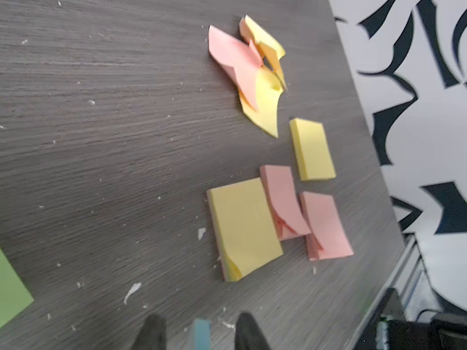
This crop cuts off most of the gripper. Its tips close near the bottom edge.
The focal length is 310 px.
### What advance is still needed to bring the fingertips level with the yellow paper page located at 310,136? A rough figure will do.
About 0.32 m

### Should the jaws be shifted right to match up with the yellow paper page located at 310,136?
Yes

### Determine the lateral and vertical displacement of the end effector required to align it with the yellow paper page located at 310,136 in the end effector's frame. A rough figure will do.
Right: 0.16 m, then down: 0.07 m

